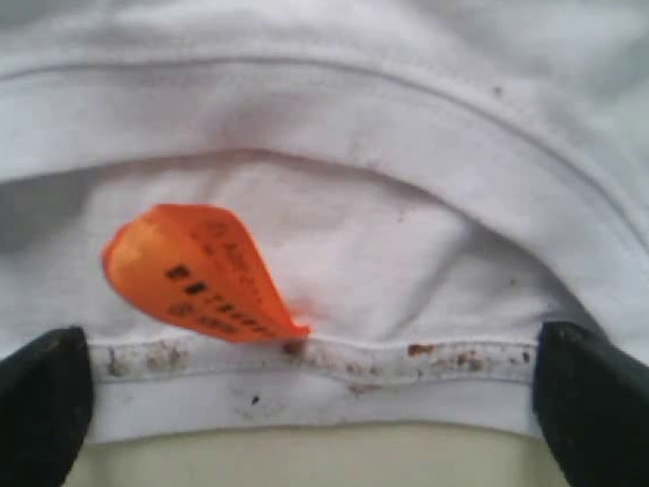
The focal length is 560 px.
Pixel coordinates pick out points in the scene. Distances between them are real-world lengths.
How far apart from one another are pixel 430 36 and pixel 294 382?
77 millimetres

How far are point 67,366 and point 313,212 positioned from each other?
5.6 cm

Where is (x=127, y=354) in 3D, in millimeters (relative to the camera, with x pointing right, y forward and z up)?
(-42, 122, -24)

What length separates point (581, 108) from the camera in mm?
103

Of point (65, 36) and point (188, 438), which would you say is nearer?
point (65, 36)

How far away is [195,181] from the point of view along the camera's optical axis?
0.357 feet

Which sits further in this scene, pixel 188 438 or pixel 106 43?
pixel 188 438

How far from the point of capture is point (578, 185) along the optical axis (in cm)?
10.8

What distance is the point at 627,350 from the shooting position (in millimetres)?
118

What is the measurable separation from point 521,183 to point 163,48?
0.07 m

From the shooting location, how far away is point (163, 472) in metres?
0.14

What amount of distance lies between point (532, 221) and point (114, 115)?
8.0 centimetres

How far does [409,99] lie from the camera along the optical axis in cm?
10.1

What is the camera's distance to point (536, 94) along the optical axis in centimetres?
10.1

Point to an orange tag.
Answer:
[198, 272]

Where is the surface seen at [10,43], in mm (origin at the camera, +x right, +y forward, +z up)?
(-55, 97, 35)

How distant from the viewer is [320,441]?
0.14 m
